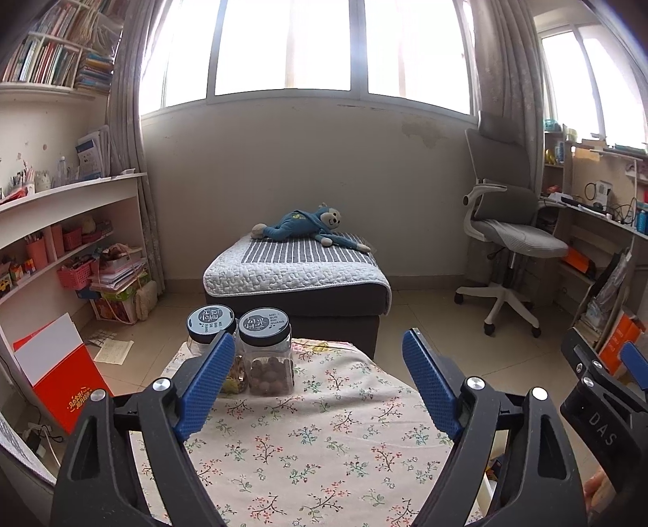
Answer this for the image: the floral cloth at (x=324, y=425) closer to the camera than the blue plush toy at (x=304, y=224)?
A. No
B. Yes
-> B
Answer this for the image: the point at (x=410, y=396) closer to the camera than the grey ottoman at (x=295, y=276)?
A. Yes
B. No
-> A
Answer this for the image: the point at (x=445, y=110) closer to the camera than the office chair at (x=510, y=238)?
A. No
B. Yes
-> A
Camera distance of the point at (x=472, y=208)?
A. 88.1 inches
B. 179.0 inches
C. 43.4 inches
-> C
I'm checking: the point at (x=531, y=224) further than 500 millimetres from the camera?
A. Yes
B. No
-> A
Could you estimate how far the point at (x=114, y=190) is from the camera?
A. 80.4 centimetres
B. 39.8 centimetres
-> A
